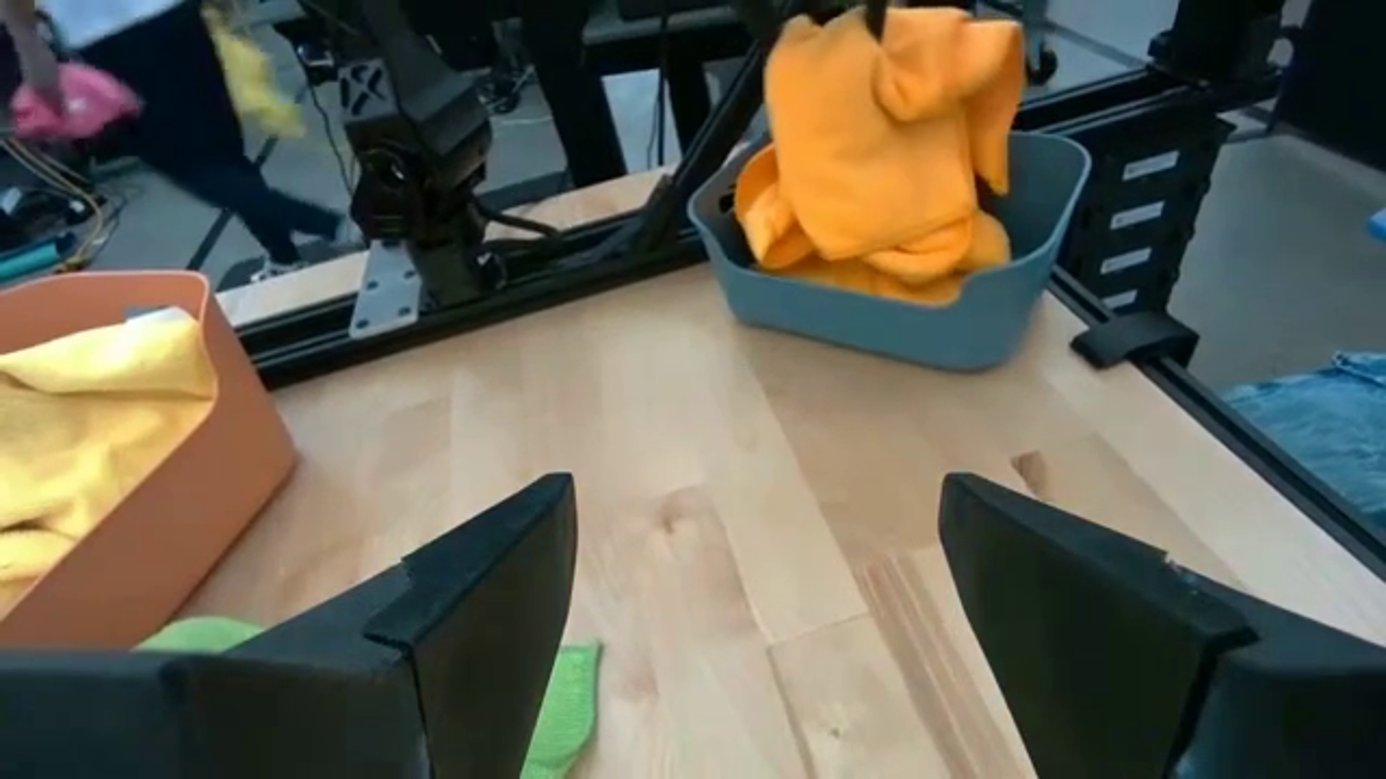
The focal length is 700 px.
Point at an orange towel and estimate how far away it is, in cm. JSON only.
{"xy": [880, 120], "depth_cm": 35.2}
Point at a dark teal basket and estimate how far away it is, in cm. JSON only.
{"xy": [956, 312], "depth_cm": 35.0}
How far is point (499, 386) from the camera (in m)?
0.46
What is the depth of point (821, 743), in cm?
25.8
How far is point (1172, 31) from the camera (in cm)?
54.7
